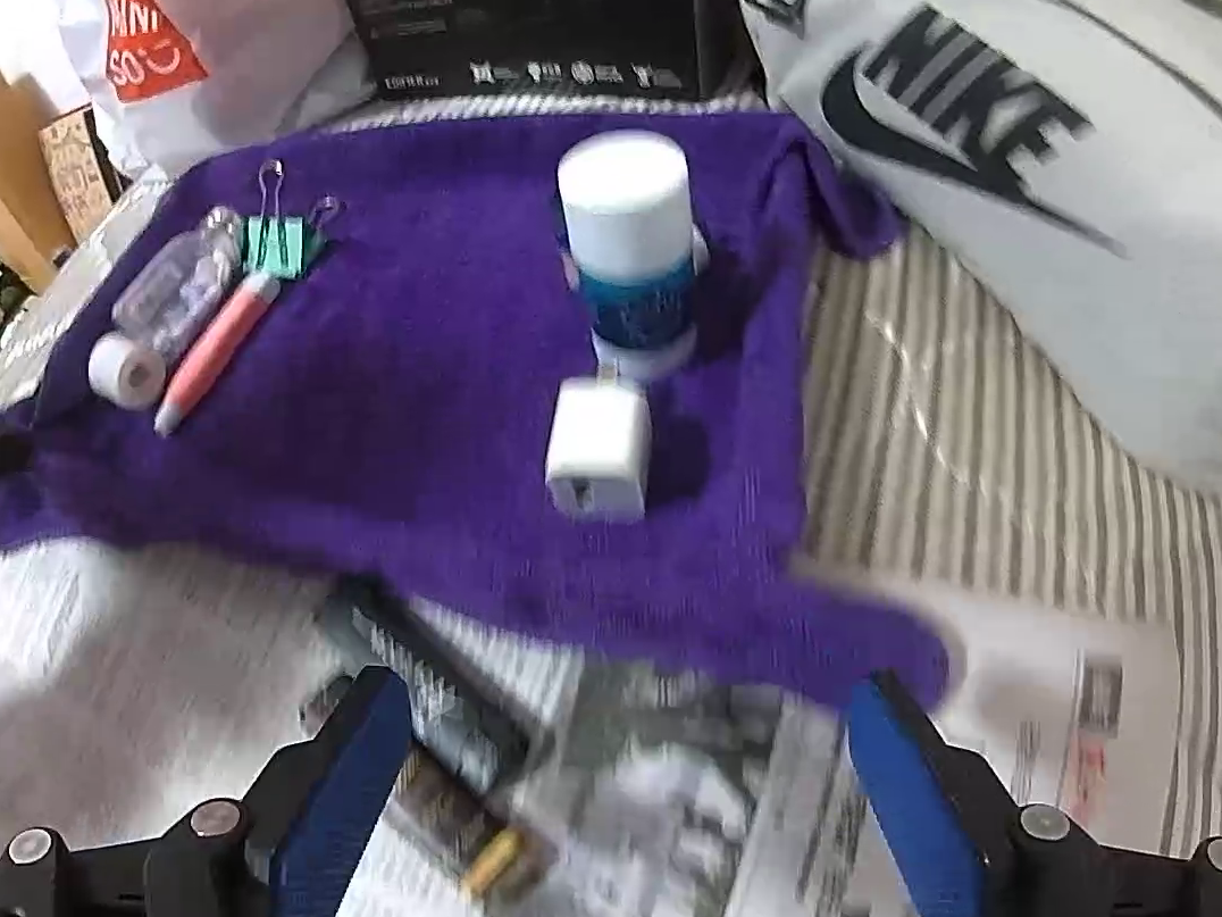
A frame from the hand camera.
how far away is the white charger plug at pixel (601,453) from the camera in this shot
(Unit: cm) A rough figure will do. Approximately 19 cm.
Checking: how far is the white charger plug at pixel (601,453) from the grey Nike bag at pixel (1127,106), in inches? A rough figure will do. Approximately 7 in.
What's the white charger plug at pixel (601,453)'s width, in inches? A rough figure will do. Approximately 1 in.
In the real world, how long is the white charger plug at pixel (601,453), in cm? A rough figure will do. Approximately 4 cm.
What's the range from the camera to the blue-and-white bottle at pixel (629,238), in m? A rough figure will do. Approximately 0.18 m.
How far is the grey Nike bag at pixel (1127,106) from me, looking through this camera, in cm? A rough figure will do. Approximately 14 cm.
